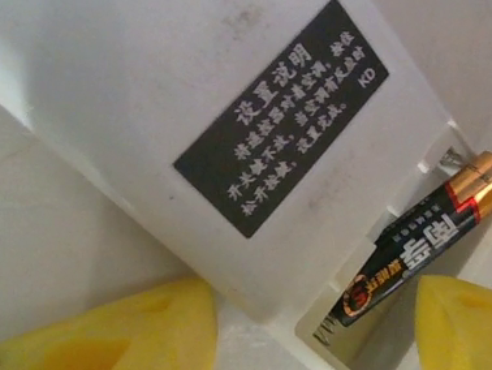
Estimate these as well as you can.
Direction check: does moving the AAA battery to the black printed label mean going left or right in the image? left
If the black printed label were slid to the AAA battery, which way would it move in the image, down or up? down
